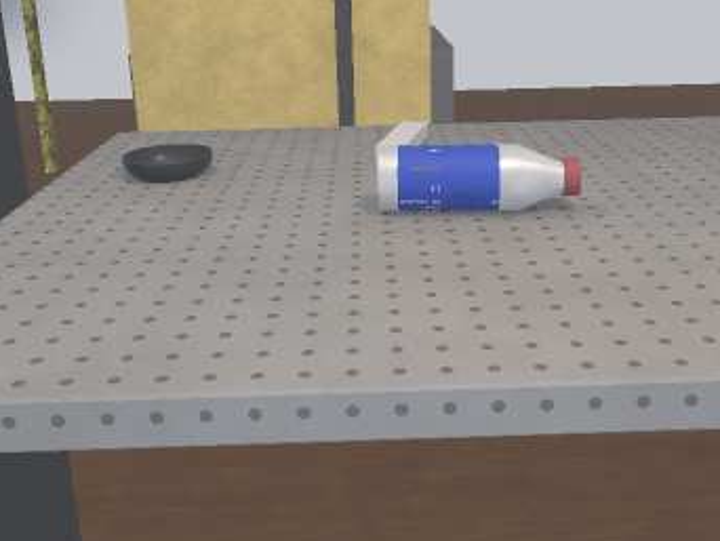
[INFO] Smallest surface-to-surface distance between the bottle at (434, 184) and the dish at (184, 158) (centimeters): 18.8 cm
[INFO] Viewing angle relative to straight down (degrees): 68°
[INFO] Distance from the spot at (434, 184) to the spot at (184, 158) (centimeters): 31.1 cm
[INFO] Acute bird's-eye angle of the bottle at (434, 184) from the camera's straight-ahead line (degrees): 85°
